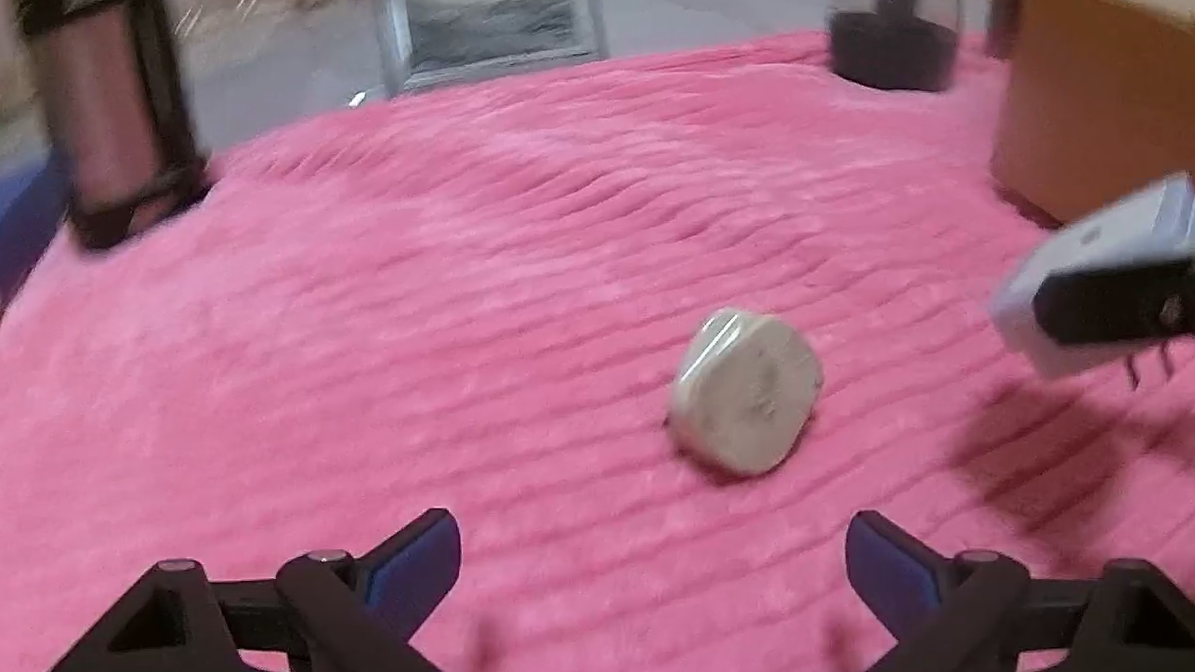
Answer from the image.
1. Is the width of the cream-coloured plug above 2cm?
yes
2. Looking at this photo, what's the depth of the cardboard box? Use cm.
24.9
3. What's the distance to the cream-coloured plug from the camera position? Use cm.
21.9
